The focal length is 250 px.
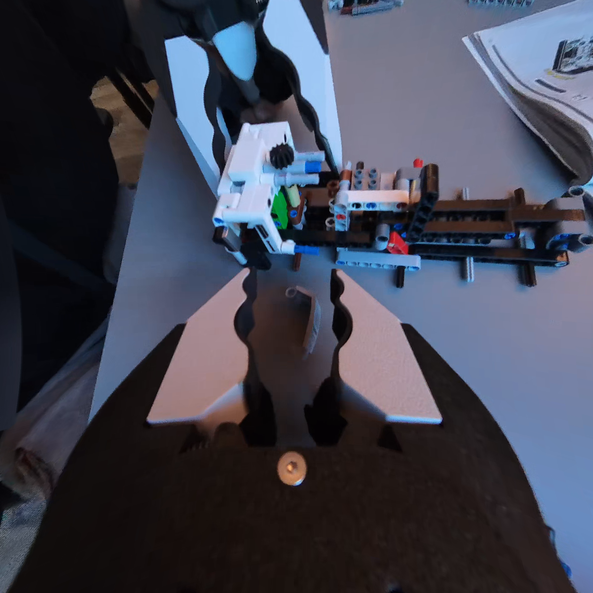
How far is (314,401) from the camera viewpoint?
15.2 cm

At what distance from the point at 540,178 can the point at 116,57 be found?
1.507 ft

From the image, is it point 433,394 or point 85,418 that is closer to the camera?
point 433,394

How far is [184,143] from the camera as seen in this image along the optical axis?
26.2 centimetres

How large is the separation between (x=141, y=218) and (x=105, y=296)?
0.485 ft

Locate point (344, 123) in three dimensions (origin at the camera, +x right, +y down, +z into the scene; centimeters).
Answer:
(4.4, -15.8, 22.7)

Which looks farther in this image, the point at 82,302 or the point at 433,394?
the point at 82,302

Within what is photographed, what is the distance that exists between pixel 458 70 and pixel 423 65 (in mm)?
32

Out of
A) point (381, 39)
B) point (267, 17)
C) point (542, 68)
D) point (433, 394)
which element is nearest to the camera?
point (433, 394)

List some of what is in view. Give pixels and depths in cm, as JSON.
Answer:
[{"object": "open instruction booklet", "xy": [545, 64], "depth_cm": 20.0}, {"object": "chassis", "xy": [465, 224], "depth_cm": 14.7}, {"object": "cab", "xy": [253, 179], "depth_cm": 13.8}]

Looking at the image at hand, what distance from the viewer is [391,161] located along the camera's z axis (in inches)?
7.98

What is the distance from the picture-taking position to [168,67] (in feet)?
0.49

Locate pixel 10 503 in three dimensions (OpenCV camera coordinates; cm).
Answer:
(-40.5, 29.5, 35.3)

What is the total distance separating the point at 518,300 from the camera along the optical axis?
0.15 meters

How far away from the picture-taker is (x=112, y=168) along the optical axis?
0.32 metres

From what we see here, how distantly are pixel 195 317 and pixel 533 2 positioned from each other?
405mm

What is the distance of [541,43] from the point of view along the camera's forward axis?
0.685ft

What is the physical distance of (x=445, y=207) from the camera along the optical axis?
0.499ft
